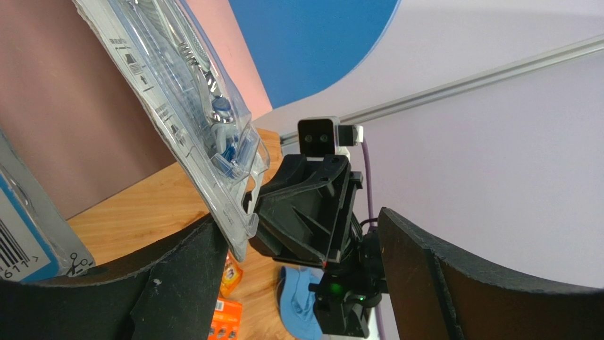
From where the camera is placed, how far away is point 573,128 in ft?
2.275

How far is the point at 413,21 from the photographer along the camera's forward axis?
510mm

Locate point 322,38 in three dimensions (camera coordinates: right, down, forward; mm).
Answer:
(11, -92, 208)

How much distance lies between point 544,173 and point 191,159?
0.854 meters

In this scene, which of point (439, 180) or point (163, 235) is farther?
point (439, 180)

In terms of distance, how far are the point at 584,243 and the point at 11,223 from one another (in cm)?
92.8

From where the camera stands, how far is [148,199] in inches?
22.52

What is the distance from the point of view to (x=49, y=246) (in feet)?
0.290

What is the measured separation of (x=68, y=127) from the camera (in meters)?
0.104

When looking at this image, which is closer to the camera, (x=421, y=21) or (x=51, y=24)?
(x=51, y=24)

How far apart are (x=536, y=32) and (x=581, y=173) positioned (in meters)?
0.331

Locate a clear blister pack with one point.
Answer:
(191,106)

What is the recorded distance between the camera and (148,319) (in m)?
0.070

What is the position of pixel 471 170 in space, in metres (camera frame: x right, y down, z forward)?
(0.427, -0.007, 0.787)

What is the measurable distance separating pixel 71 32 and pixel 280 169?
189 mm

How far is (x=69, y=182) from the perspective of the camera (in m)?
0.103

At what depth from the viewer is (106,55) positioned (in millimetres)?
120

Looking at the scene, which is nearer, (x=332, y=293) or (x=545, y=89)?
(x=332, y=293)
